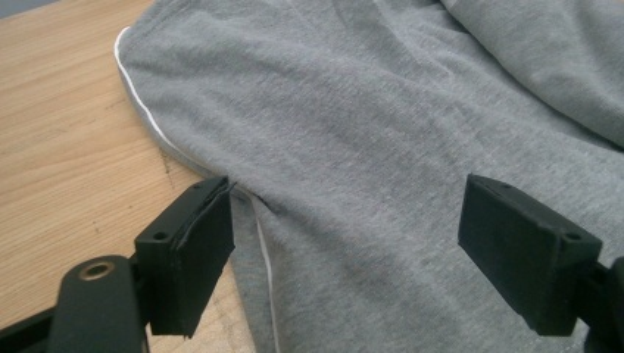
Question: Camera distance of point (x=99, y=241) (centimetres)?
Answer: 15.9 cm

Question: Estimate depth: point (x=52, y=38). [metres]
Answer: 0.281 m

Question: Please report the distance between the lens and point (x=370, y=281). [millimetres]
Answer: 130 mm

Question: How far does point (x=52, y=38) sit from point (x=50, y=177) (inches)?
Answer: 6.8 in

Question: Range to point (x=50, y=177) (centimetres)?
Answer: 18.7 cm

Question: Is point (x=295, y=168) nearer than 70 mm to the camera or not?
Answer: no

